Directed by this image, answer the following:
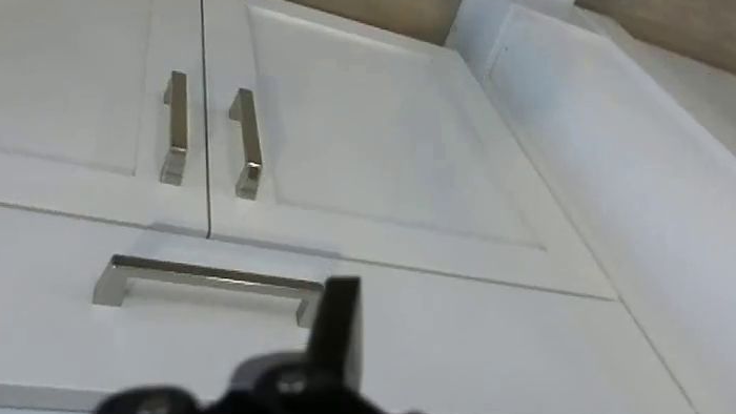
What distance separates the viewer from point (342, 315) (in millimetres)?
138

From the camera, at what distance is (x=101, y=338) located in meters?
0.471

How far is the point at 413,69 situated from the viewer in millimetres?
1037

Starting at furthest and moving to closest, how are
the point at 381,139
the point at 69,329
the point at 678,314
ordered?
the point at 381,139, the point at 678,314, the point at 69,329

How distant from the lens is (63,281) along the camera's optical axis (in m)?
0.498

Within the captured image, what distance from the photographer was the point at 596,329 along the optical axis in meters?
0.657

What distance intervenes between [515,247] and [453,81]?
392 mm

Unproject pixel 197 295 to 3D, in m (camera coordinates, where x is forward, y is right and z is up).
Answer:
(0.525, -0.113, -0.060)

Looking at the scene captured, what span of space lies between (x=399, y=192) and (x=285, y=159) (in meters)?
0.112

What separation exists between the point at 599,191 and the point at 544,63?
25.8 centimetres

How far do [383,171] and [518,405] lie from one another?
0.974 ft

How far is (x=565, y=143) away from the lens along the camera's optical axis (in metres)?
0.963

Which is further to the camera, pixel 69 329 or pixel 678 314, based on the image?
pixel 678 314

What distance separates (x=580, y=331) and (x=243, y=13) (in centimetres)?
58.7

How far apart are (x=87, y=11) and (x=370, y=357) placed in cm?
52.2

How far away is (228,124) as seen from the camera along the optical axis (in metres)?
0.729

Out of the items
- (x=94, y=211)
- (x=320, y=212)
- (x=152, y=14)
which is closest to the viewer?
(x=94, y=211)

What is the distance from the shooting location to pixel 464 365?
0.559m

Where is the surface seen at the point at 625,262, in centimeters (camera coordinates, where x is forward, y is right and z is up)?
(77.8, 26.5, -5.7)

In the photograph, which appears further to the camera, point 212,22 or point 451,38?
point 451,38

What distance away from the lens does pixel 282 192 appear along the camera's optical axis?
26.22 inches

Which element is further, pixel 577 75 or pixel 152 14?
pixel 577 75

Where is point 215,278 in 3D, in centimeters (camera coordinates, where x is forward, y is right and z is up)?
(50.4, -9.8, -4.7)
